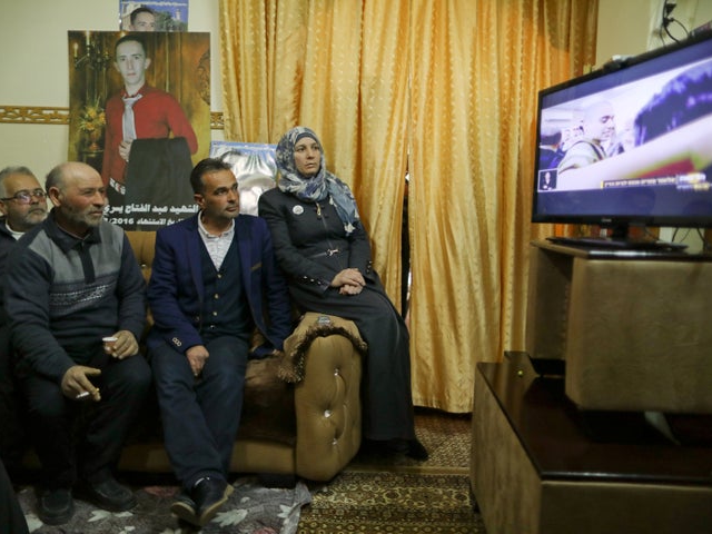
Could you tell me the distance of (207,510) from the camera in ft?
5.36

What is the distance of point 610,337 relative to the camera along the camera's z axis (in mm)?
1238

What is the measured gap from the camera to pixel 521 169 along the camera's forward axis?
2791 mm

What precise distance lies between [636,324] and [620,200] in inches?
19.8

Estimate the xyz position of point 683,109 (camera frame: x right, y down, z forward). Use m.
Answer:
(0.82, -0.40, 1.32)

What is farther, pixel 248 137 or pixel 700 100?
pixel 248 137

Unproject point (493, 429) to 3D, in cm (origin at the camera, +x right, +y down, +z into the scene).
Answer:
(41, 49, 158)

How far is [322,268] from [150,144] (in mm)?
1285

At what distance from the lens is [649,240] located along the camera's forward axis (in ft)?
5.16

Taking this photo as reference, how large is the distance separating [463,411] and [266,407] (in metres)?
1.24

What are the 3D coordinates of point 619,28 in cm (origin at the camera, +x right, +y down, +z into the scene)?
(127, -115, 254)

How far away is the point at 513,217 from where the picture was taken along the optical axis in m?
2.79

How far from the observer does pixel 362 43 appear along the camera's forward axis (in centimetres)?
276

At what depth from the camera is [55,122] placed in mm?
2981

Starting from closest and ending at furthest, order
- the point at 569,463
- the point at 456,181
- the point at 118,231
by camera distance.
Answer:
1. the point at 569,463
2. the point at 118,231
3. the point at 456,181

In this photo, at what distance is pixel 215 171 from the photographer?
216 cm

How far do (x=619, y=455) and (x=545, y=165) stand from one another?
117cm

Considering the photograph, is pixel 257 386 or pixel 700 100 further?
pixel 257 386

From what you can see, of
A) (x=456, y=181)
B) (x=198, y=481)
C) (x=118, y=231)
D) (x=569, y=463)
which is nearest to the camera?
(x=569, y=463)

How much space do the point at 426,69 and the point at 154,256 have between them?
1.63 m

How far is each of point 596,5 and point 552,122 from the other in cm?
122

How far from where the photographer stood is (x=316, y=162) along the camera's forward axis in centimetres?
247
